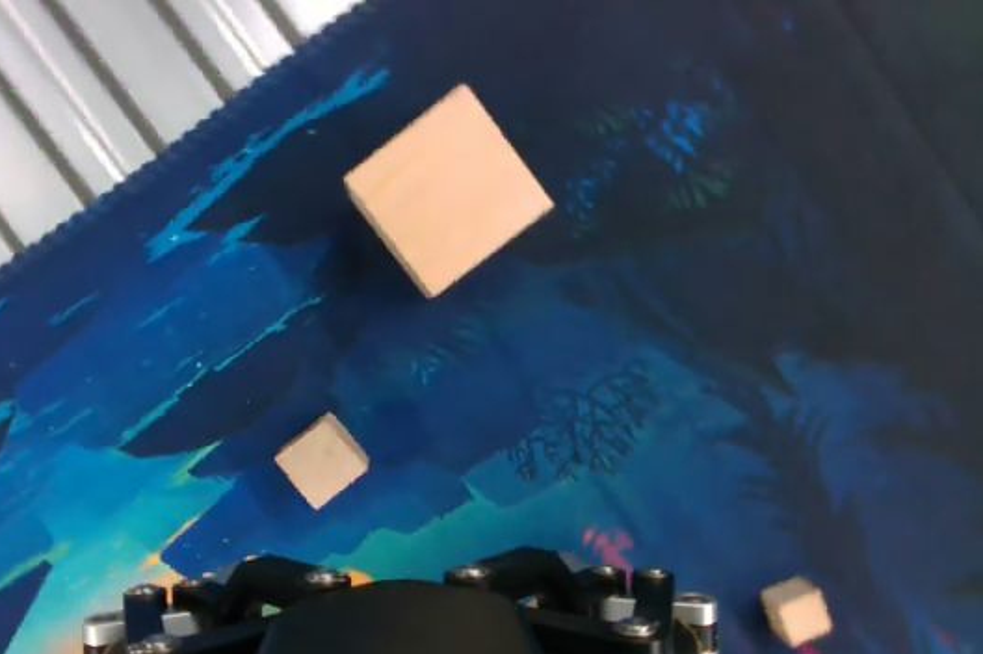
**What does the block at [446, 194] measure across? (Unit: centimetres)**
6.5 centimetres

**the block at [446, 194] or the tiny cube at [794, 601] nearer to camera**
the block

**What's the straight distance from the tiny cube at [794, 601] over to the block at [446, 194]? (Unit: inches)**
10.3 inches

